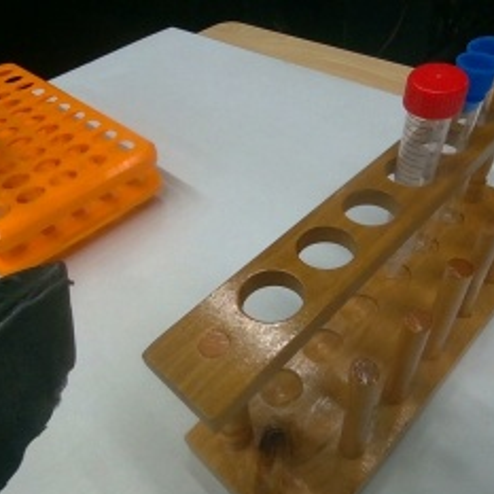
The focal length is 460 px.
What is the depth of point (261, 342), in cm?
14.6
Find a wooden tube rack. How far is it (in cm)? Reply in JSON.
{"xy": [255, 372], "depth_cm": 13.9}
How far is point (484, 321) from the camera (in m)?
0.225
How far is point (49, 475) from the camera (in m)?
0.207
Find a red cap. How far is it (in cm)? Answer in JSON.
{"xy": [439, 79], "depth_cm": 16.1}
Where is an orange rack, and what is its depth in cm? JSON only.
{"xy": [71, 164], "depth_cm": 29.9}
